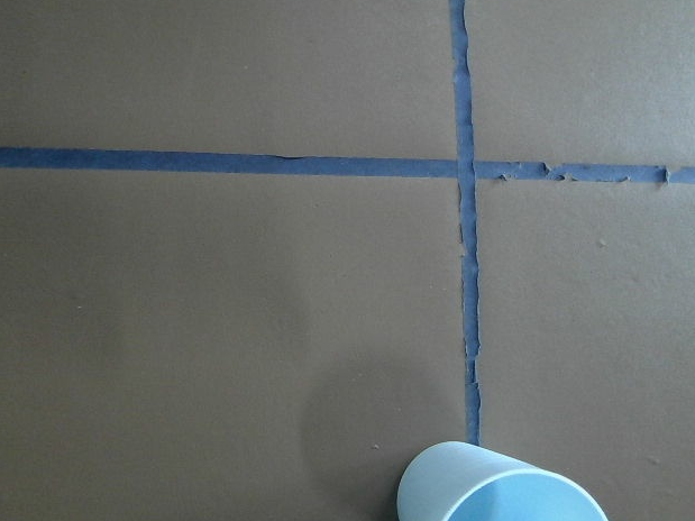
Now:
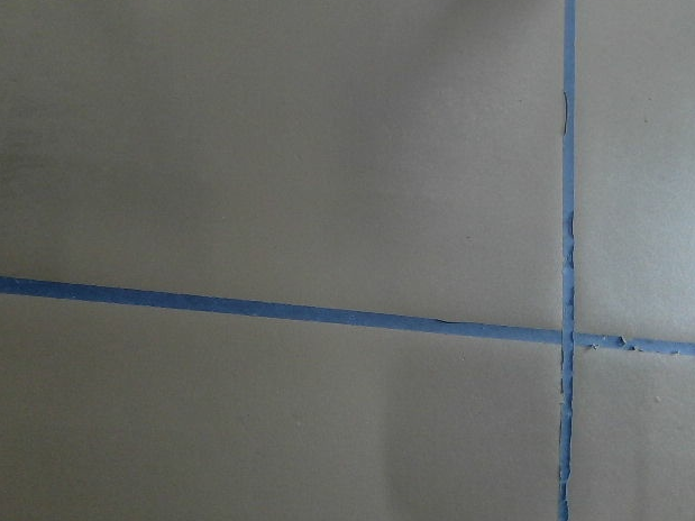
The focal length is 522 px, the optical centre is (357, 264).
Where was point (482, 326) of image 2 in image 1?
[339, 160]
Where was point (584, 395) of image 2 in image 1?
[494, 243]
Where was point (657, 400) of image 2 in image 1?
[600, 243]
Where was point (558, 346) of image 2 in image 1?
[452, 180]
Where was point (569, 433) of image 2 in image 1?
[476, 295]
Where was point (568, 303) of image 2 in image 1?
[464, 122]
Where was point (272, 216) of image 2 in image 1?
[18, 30]
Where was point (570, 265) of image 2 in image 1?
[464, 71]
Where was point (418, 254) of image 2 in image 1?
[238, 68]
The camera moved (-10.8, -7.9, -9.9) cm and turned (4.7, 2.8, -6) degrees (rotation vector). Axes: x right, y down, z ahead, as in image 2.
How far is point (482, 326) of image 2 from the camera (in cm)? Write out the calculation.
Match in image 1: (339, 160)
Lens distortion: small
With the camera's turn undone = (339, 160) rotated by (-4.7, -2.8, 6) degrees = (322, 201)
Parallax in x = 322 - 482 = -160 px
Pixels from centre = 322 - 357 = -35 px
Depth = (focal length · move right - pixels from centre · move ahead) / parallax = (522 · (-10.8) - (-35) · (-9.9)) / (-160) = (-5637.6 - 346.5) / (-160) = -5984.1 / (-160) = 37.4 cm
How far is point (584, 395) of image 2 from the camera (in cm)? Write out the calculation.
Match in image 1: (494, 243)
Lens distortion: small
With the camera's turn undone = (494, 243) rotated by (-4.7, -2.8, 6) degrees = (466, 299)
Parallax in x = 466 - 584 = -118 px
Pixels from centre = 466 - 357 = 109 px
Depth = (focal length · move right - pixels from centre · move ahead) / parallax = (522 · (-10.8) - 109 · (-9.9)) / (-118) = (-5637.6 - (-1079.1)) / (-118) = -4558.5 / (-118) = 38.6 cm
